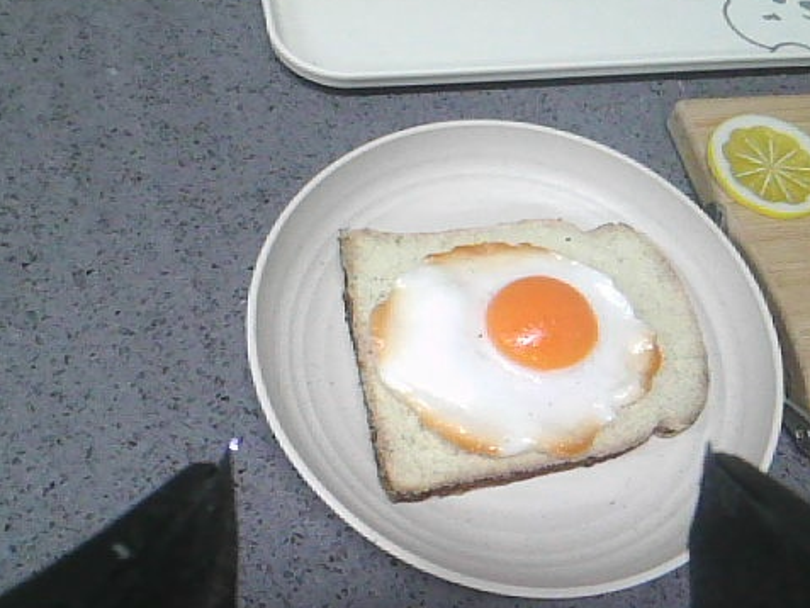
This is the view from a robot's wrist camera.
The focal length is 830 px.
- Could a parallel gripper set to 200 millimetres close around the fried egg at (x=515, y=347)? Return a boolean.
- True
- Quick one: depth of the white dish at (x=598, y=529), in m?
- 0.292 metres
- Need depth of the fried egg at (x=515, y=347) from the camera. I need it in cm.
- 29.9 centimetres
